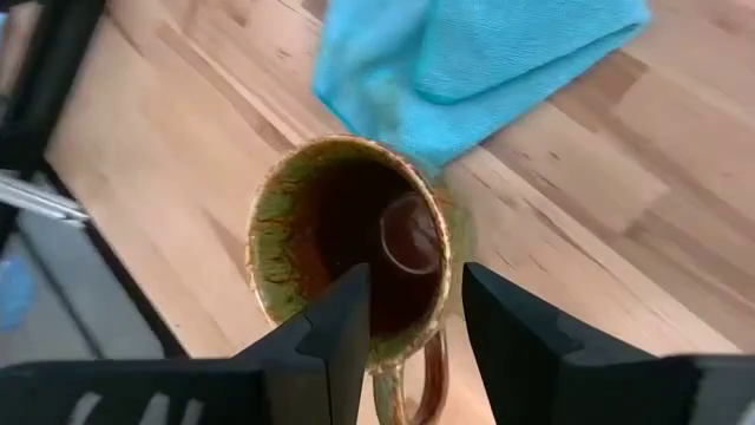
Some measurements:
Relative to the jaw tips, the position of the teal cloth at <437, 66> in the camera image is higher.
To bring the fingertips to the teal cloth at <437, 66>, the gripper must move 22 millimetres to the right, 57 millimetres up and 163 millimetres forward.
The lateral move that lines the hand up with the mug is 29 millimetres to the left.
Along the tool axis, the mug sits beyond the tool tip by 132 millimetres.
